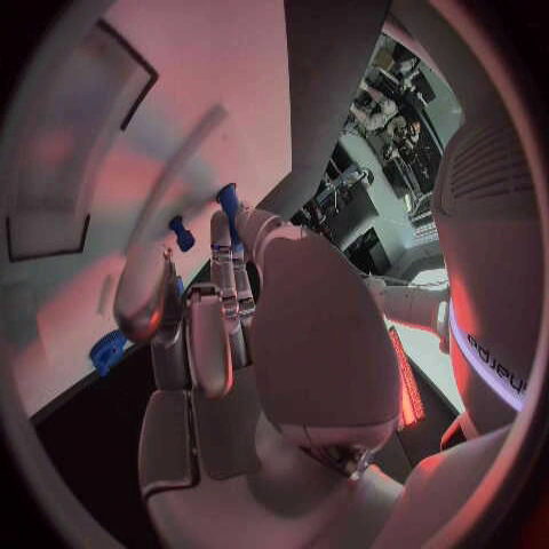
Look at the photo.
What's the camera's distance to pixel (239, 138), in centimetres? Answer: 9.7 centimetres
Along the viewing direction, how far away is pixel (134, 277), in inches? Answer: 4.2 inches
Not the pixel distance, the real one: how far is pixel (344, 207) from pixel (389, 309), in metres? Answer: 1.181 metres
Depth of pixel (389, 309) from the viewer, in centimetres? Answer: 36.1 centimetres
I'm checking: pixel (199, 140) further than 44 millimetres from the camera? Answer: yep
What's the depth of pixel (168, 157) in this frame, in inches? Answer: 2.5 inches
